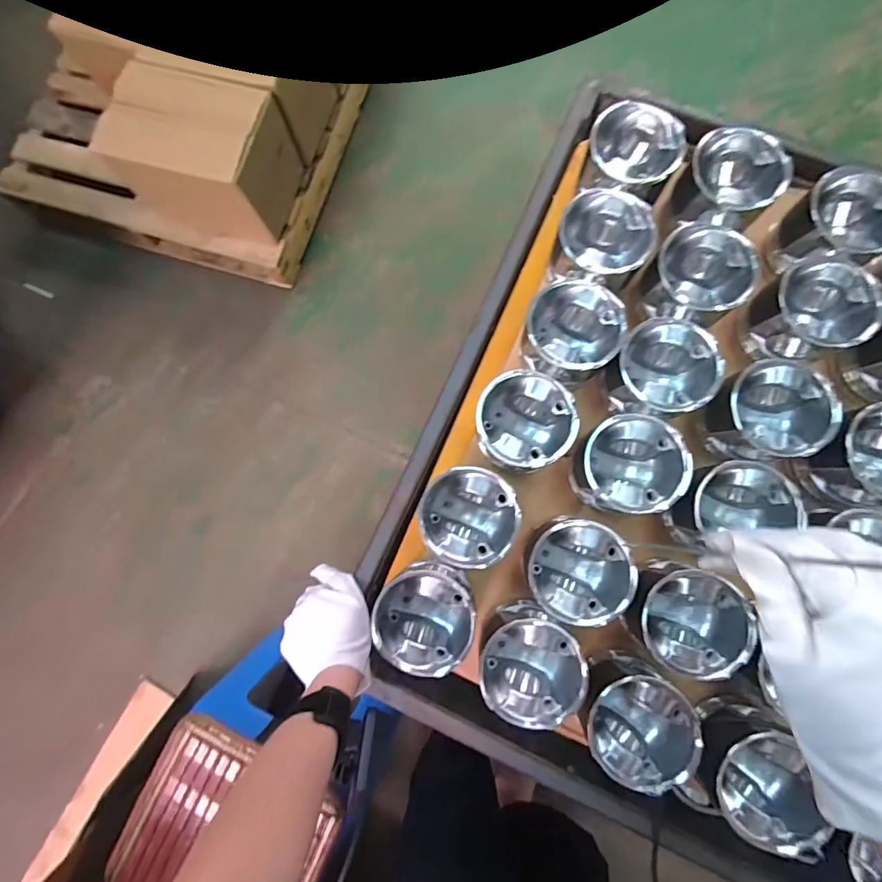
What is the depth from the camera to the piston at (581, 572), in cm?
44.9
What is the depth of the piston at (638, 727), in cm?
43.1
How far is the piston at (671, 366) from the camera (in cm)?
45.3
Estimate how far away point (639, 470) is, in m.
0.416
